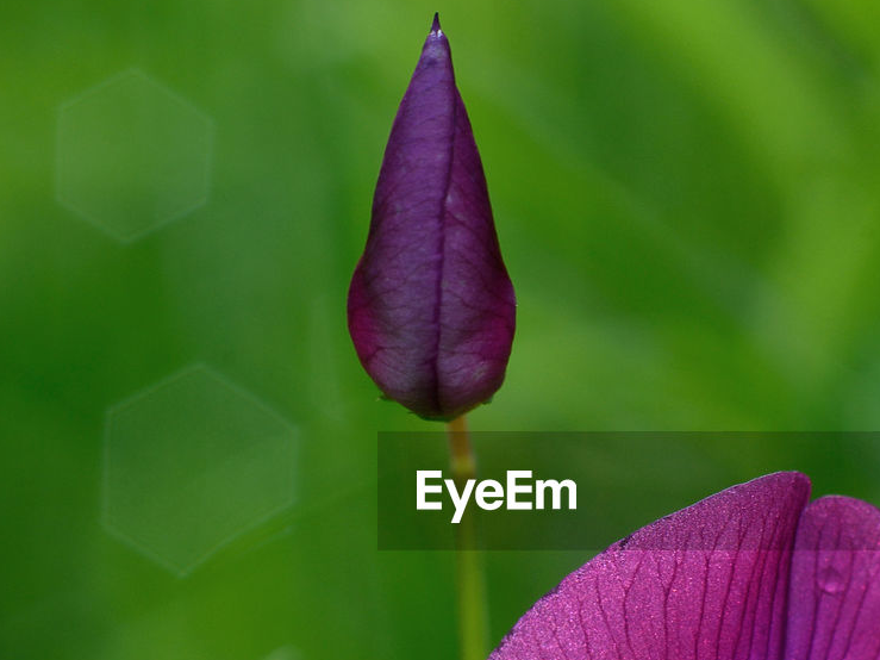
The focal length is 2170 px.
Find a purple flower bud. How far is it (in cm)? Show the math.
Location: (432, 259)
Edge pixels: (432, 18), (436, 417)
Apparent size = sqrt((436 - 432)**2 + (417 - 18)**2) = 399 px
Real size ~ 1.8 cm
Depth = focal length * real size / apparent size = 2170 * 1.8 / 399 = 9.8 cm
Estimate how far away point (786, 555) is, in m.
0.103
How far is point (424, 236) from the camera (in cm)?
9.5
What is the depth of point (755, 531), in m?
0.099
